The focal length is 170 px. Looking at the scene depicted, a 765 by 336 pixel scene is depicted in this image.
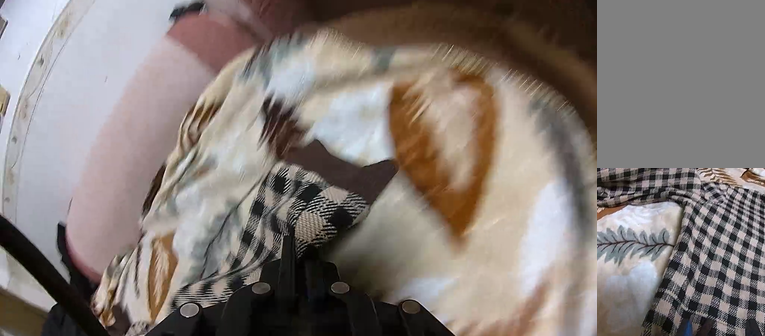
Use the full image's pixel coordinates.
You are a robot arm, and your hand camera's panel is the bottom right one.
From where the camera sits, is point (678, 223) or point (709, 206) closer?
point (678, 223)

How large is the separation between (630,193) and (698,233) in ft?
0.558

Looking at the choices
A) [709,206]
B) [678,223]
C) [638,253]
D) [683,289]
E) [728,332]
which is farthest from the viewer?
[709,206]

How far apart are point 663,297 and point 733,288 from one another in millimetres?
102

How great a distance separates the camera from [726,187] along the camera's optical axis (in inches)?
15.73

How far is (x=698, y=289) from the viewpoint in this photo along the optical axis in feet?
0.713

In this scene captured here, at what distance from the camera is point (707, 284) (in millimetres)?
224

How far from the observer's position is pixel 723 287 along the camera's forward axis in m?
0.224

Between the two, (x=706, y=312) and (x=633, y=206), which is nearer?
(x=706, y=312)

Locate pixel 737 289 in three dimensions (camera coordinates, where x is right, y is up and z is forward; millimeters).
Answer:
(80, -52, 226)

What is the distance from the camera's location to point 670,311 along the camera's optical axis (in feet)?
0.597

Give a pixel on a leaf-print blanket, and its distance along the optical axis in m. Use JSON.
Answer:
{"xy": [597, 260], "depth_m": 0.233}

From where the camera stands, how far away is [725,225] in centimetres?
30.6

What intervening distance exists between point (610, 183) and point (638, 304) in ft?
0.836

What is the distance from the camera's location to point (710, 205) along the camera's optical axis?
1.065ft

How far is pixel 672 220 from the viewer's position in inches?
11.18

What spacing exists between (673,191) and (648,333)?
24.8cm

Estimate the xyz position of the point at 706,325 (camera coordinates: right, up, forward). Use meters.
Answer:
(0.028, -0.086, 0.185)
